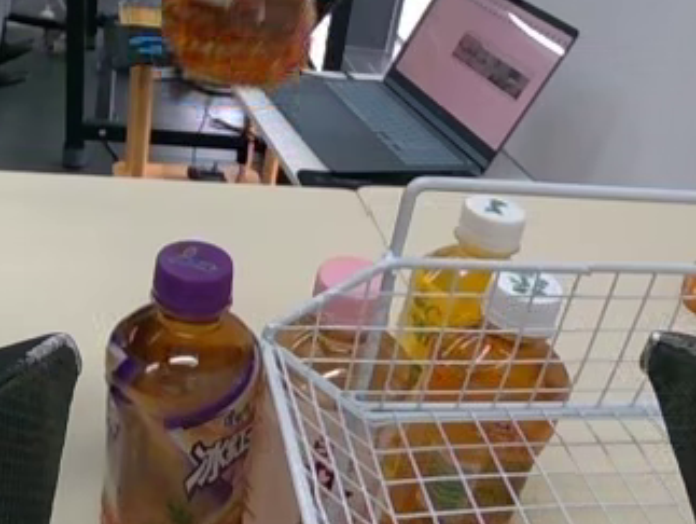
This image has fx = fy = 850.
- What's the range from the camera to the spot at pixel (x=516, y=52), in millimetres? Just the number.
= 1158
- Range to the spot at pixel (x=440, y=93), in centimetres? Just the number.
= 125.2
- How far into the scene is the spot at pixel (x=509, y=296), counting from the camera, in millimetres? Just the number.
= 322
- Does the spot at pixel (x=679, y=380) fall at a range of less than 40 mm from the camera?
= No
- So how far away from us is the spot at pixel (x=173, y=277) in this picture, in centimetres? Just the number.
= 30.0
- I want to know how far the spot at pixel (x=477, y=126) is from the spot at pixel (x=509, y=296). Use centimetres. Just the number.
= 88.4
